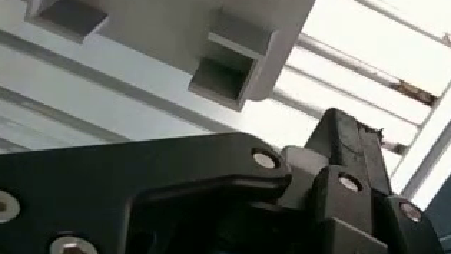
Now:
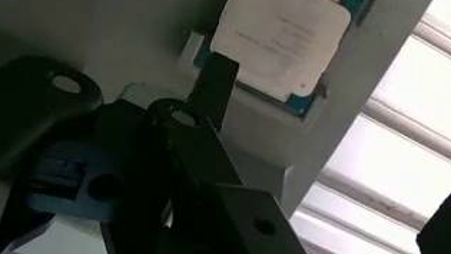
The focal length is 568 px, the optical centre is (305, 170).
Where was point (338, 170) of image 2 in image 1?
[312, 34]
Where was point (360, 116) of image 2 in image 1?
out of view
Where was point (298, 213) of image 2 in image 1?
[286, 73]
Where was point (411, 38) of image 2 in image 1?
out of view
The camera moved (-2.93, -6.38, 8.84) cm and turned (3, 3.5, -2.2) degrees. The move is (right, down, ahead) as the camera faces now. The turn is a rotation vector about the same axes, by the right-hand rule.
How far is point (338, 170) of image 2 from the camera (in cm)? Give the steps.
Same point in image 1: (312, 34)
Lens distortion: small
Without the rotation = (312, 34) rotated by (-3, -3.5, 2.2) degrees = (282, 65)
Shift in y = 65 - 170 = -105 px
Pixels from centre = 65 - 170 = -105 px
Depth = (focal length * move down - pixels from centre * move ahead) / shift = (568 * (-6.38) - (-105) * 8.84) / (-105) = (-3623.84 - (-928.2)) / (-105) = -2695.64 / (-105) = 25.7 cm
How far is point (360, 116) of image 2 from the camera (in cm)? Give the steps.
Same point in image 1: out of view, so can't triangulate
Depth by eye: about 24.5 cm
